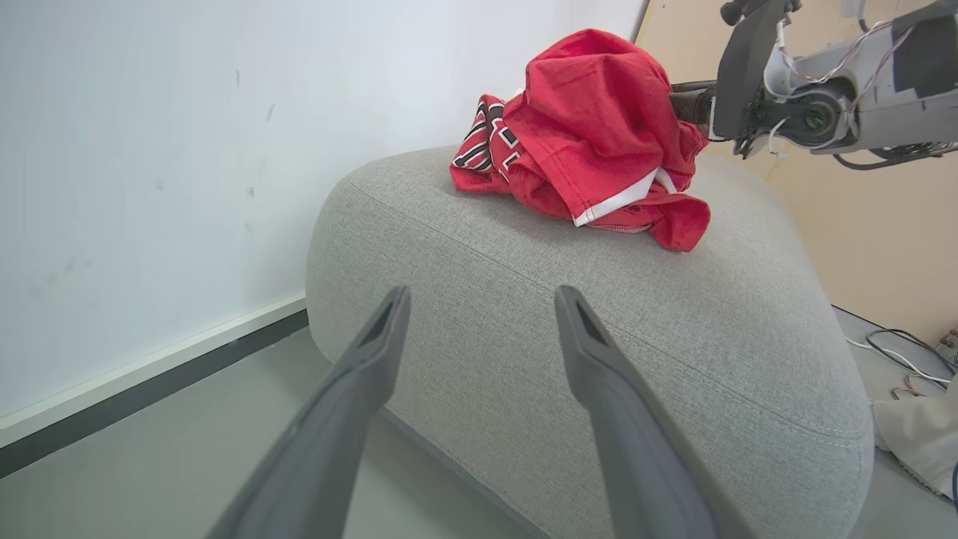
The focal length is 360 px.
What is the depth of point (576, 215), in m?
0.295
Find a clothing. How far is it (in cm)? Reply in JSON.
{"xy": [599, 141], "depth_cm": 29.8}
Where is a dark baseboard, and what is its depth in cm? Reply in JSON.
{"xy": [151, 386], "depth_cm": 43.1}
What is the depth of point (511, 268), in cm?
30.3
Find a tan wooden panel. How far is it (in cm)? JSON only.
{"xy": [883, 224], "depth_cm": 107.1}
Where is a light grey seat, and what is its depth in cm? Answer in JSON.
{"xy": [688, 320], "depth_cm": 27.2}
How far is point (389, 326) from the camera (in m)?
0.097
